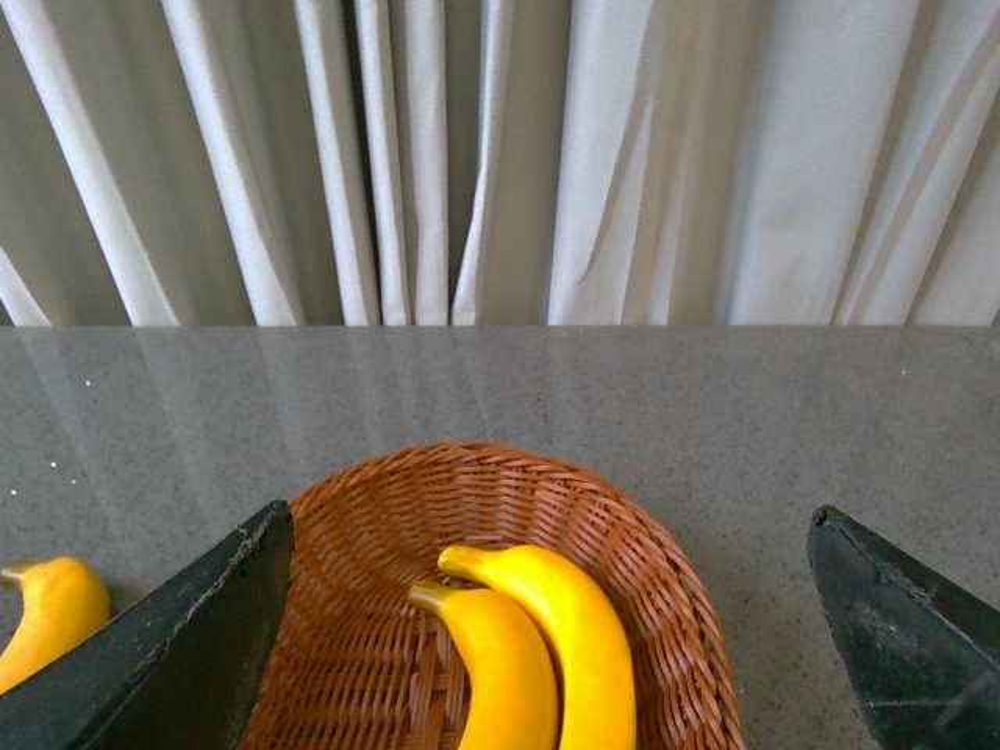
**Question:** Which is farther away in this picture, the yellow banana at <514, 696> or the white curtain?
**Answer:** white curtain

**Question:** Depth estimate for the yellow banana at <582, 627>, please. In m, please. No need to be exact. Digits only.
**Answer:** 0.30

